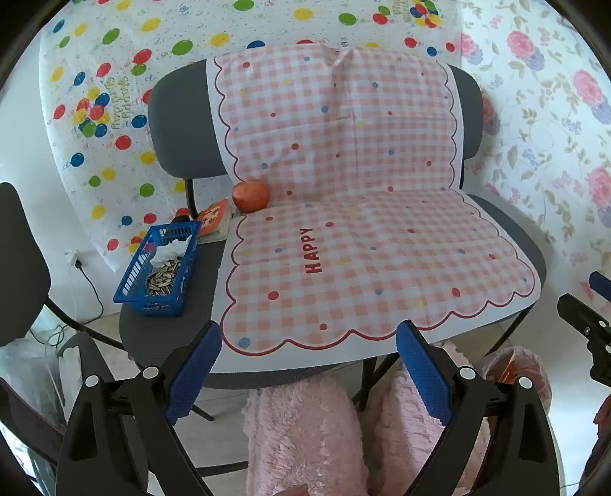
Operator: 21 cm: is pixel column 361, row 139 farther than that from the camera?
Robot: yes
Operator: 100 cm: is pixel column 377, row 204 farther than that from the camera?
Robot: no
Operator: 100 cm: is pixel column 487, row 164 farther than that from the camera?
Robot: no
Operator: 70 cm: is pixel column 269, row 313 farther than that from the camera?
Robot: no
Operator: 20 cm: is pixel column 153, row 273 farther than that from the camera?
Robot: yes
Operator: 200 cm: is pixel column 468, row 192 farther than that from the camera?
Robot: no
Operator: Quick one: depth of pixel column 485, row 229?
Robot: The scene depth at pixel column 485, row 229 is 39.8 cm.
